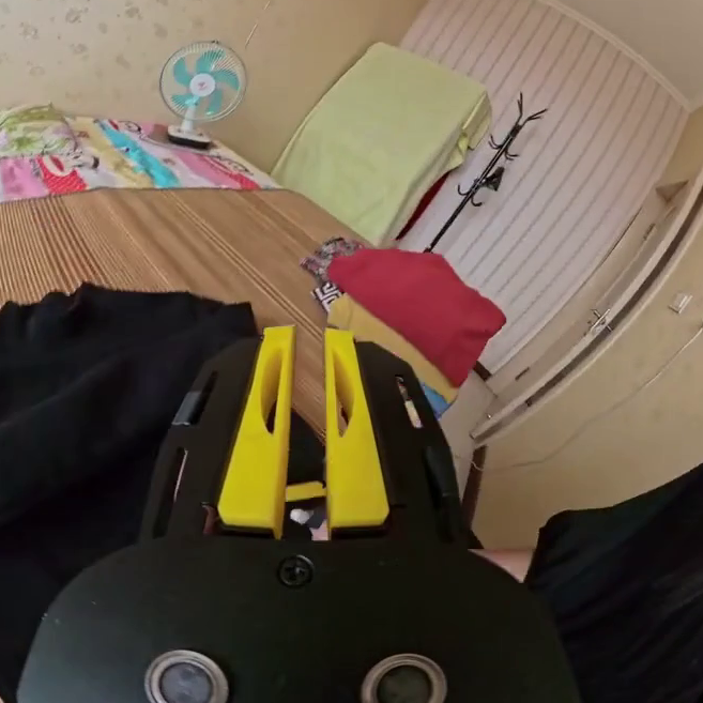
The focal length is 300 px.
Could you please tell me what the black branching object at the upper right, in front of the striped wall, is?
It is a coat stand with several hooks.
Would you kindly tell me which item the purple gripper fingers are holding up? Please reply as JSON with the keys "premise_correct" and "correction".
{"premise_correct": false, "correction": "The gripper fingers are yellow, not purple, and they do not appear to be holding anything up."}
what depth is the coat stand seen at column 493, row 168 at
Approx. 2170 millimeters.
depth from camera for the point at column 285, row 222
Approx. 1050 millimeters.
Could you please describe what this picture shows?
A gripper is held over a bed covered with a striped brown mat, with black clothing and a pile of folded fabrics on it, in a room that also has a fan, a coat stand and something draped in a pale green cover.
